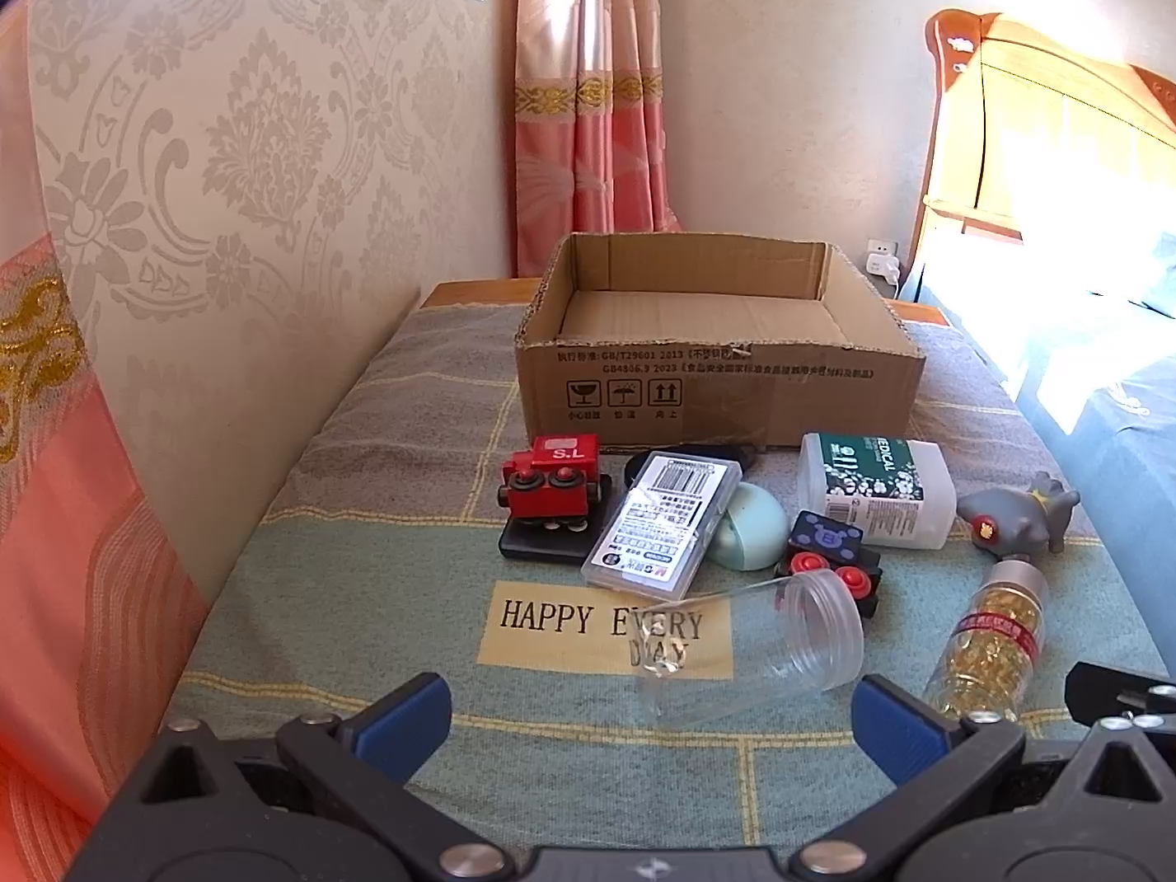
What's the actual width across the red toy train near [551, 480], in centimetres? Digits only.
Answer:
5.0
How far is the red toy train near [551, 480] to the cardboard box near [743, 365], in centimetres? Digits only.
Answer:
13.1
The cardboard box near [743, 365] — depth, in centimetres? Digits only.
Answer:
34.7
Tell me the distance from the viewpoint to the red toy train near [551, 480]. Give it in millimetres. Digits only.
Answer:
311
